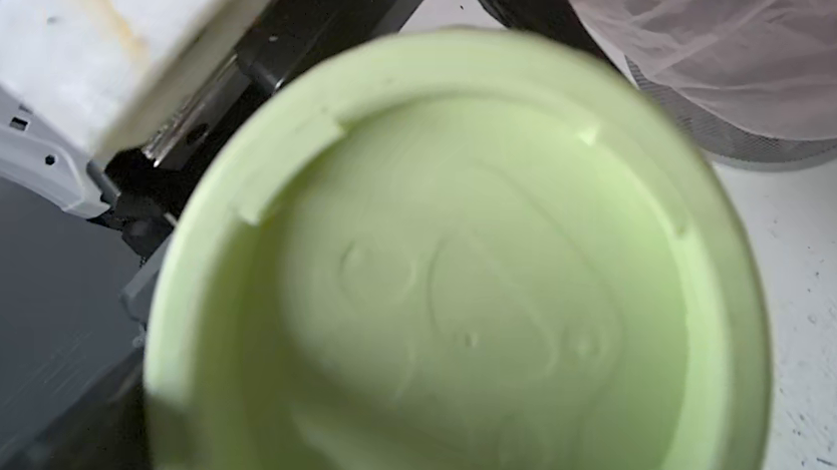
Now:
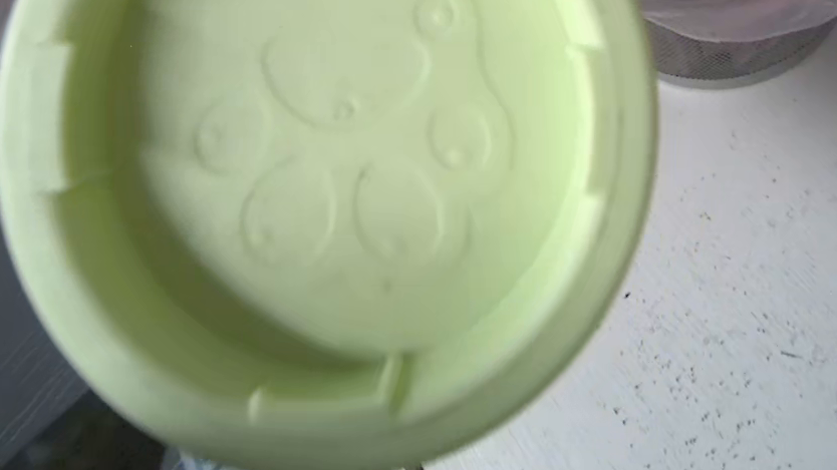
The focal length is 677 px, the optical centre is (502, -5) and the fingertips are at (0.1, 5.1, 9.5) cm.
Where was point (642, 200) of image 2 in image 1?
[759, 447]
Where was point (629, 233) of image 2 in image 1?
out of view
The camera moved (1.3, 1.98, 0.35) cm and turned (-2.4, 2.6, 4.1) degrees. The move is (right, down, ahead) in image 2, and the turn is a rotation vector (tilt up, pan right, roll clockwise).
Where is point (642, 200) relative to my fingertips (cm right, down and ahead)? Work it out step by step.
In image 1: (759, 447)
Lens distortion: small, but non-square pixels can throw off triangulation
Depth by eye ≈ 7.8 cm
Right of the camera ≈ 1.6 cm
Down from the camera ≈ 2.2 cm
Offset = (right, down, depth) − fingertips = (1.6, 2.2, 7.8) − (0.1, 5.1, 9.5) = (1.5, -2.9, -1.7) cm
Between the fingers? no
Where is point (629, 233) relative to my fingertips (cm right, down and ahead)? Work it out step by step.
In image 1: out of view, so can't triangulate
Depth by eye ≈ 7.8 cm
Right of the camera ≈ 1.5 cm
Down from the camera ≈ 2.6 cm
Offset = (right, down, depth) − fingertips = (1.5, 2.6, 7.8) − (0.1, 5.1, 9.5) = (1.4, -2.5, -1.7) cm
Between the fingers? no
